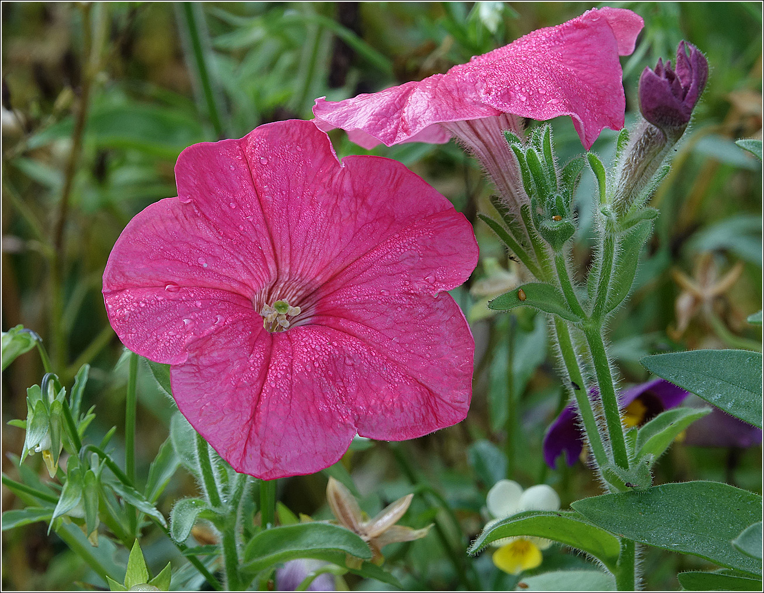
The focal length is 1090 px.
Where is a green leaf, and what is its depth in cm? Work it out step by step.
Pixel: (556, 532)
Endpoints: (484, 530), (619, 542)
Span in pixels = √((619 - 484)² + (542 - 530)²) = 136 px
Actual span ≈ 2.6 cm
Depth = focal length × actual span / span in pixels = 1090 × 2.6 / 136 = 20.8 cm
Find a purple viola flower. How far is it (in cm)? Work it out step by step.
Pixel: (630, 412)
Endpoints: (543, 448), (681, 388)
Span in pixels = √((681 - 543)² + (448 - 388)²) = 150 px
Actual span ≈ 3.5 cm
Depth = focal length × actual span / span in pixels = 1090 × 3.5 / 150 = 25.4 cm
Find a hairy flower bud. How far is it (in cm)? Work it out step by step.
Pixel: (658, 124)
Endpoints: (619, 215), (692, 45)
Span in pixels = √((692 - 619)² + (215 - 45)²) = 185 px
Actual span ≈ 3.4 cm
Depth = focal length × actual span / span in pixels = 1090 × 3.4 / 185 = 20.0 cm
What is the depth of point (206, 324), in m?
0.192
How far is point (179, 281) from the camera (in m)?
0.193
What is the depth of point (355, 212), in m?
0.203
